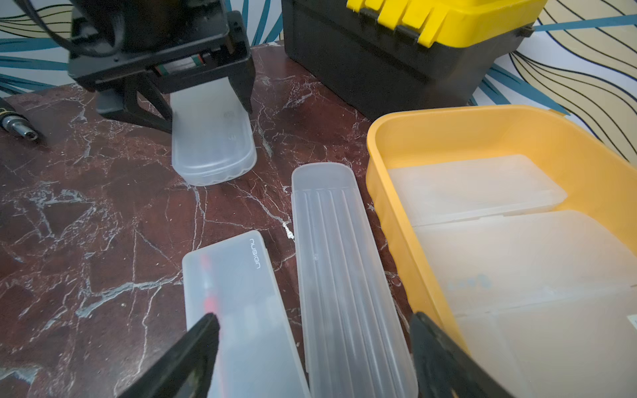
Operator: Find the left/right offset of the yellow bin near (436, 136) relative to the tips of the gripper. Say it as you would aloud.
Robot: Right: one hundred forty-five millimetres.
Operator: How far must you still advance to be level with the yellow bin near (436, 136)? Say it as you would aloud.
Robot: Two hundred six millimetres.
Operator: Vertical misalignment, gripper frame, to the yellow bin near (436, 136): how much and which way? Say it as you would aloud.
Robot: Up: twenty-nine millimetres.
